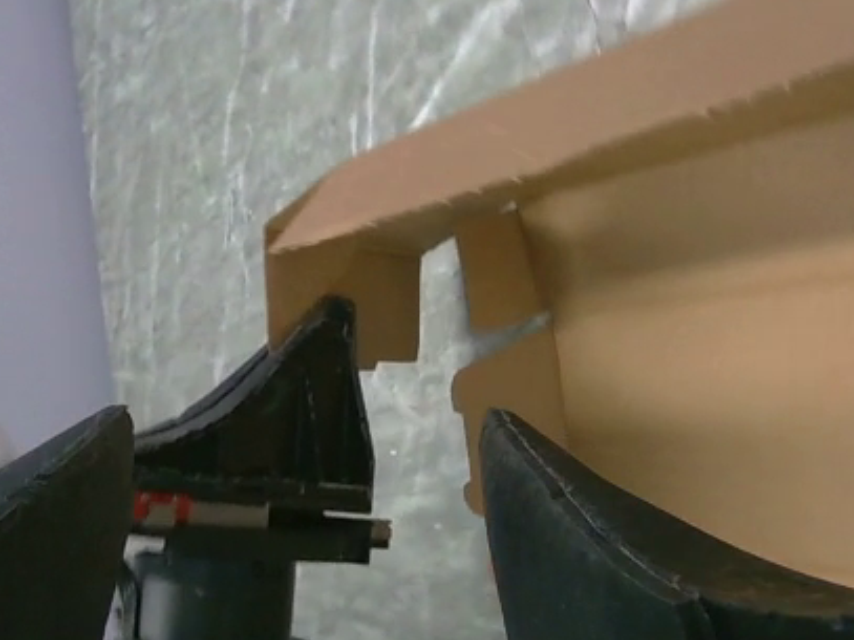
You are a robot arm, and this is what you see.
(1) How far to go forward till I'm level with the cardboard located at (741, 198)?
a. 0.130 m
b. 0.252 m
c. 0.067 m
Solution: a
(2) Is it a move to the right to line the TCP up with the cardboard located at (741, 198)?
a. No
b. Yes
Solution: b
